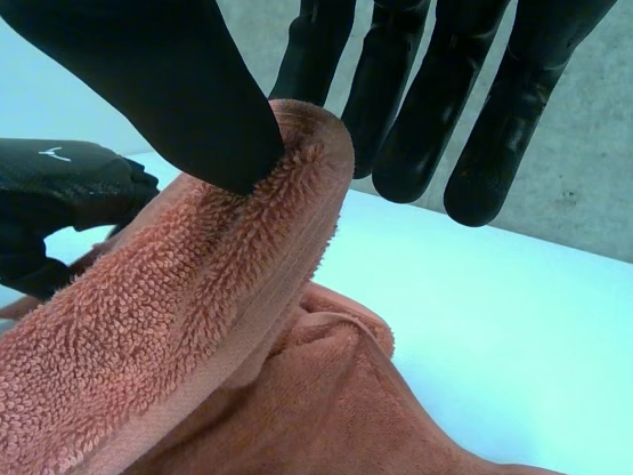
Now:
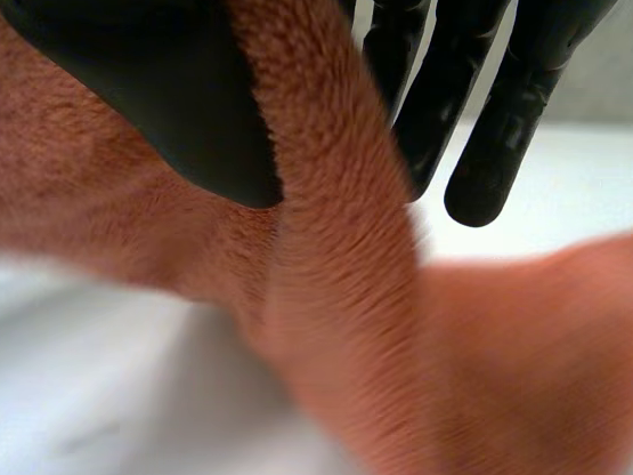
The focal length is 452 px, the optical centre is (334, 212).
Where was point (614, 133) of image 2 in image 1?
[480, 239]
